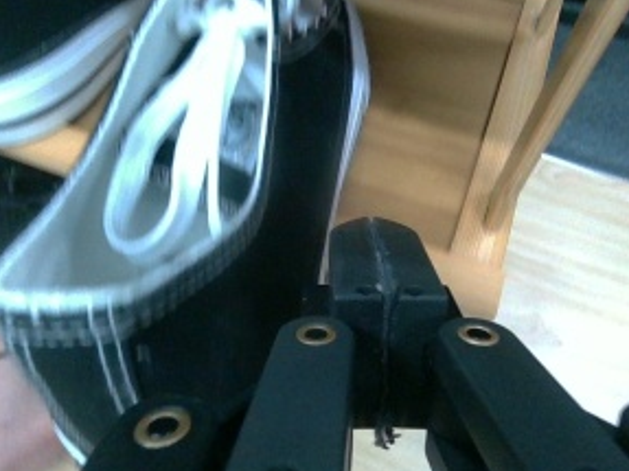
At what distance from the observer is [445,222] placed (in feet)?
0.63

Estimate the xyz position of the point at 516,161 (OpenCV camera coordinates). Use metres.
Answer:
(0.066, -0.025, 0.156)

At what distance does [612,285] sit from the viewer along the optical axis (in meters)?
0.38

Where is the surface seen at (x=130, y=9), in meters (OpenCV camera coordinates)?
(-0.088, -0.108, 0.229)

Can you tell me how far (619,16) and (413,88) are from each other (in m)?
0.13

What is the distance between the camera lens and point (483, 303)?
168 millimetres

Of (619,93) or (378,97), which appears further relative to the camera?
(619,93)

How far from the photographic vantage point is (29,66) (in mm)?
194

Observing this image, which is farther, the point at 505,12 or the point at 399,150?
the point at 505,12

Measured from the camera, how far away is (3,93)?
191 millimetres

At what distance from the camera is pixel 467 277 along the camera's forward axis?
17.4cm

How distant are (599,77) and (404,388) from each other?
1.67 m

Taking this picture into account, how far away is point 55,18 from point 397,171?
15.7 cm

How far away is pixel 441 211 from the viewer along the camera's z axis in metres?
0.20

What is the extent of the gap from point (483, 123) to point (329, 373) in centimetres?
18.9

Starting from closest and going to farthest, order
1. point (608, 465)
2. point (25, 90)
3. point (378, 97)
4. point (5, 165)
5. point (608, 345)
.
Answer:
1. point (608, 465)
2. point (25, 90)
3. point (378, 97)
4. point (5, 165)
5. point (608, 345)

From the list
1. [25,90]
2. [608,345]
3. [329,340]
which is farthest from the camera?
[608,345]

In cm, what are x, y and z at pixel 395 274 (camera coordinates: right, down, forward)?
(1.5, 0.7, 8.6)

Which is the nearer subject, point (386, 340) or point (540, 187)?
point (386, 340)

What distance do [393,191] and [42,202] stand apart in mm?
197

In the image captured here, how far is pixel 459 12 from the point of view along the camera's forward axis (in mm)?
273

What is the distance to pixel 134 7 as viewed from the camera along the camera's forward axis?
0.757 feet

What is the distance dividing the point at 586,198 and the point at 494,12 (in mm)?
237
